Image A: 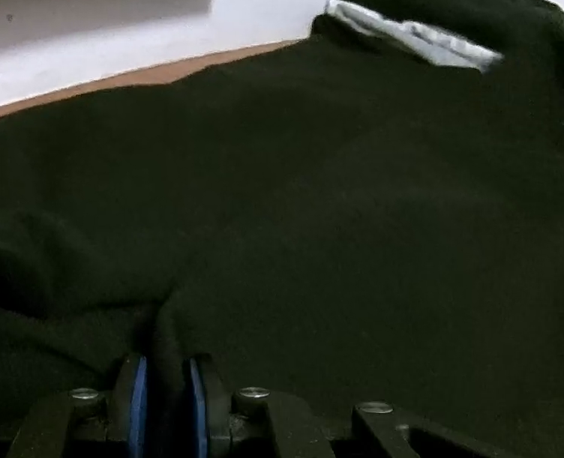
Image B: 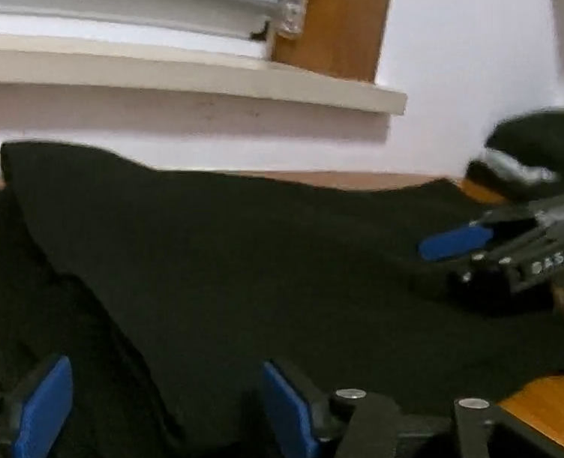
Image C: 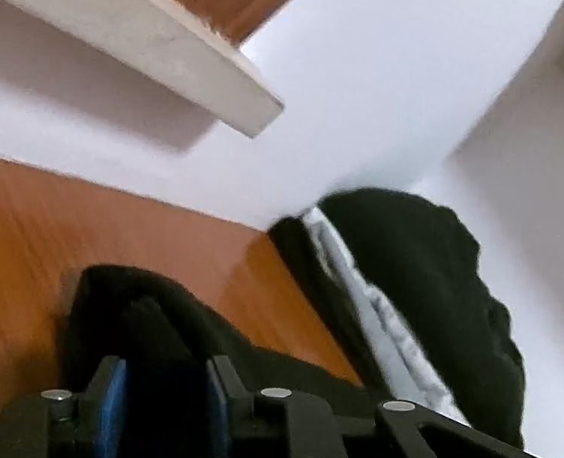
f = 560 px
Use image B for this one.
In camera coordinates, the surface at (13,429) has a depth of 3.4 in.
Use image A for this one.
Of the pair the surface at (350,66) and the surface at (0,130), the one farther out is the surface at (350,66).
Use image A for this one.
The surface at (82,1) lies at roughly 13.6 in from the camera.
